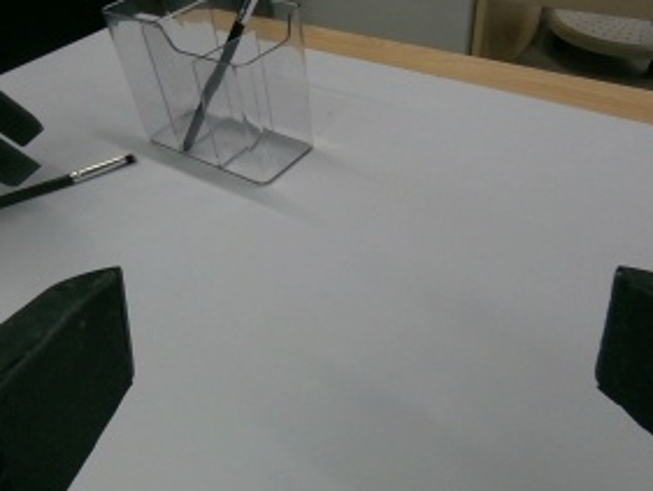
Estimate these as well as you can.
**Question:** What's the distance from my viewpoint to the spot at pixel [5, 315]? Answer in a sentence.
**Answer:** The spot at pixel [5, 315] sits about 0.273 m away.

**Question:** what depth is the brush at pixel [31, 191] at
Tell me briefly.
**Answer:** Estimated at 0.356 m.

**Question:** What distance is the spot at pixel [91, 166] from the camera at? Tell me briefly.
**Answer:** Around 0.375 m.

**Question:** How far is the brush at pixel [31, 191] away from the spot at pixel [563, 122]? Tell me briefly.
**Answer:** Straight line: 0.390 m.

